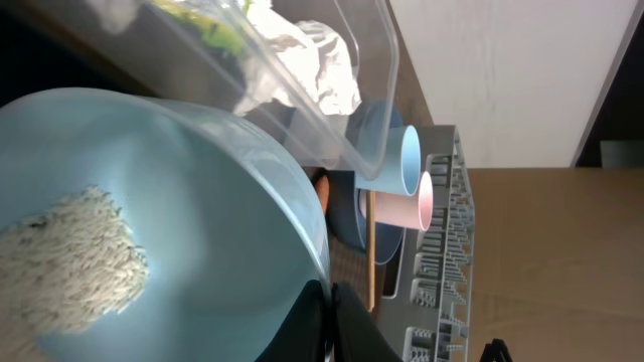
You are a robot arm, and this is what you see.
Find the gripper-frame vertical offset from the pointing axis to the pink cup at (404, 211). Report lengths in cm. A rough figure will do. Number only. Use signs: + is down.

+13

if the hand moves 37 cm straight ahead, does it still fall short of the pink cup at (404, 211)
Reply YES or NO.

NO.

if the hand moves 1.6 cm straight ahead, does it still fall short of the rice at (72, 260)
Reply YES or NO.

YES.

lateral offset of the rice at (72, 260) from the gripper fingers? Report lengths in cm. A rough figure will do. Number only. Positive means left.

+10

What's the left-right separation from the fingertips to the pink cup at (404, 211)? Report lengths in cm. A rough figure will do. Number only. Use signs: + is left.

-10

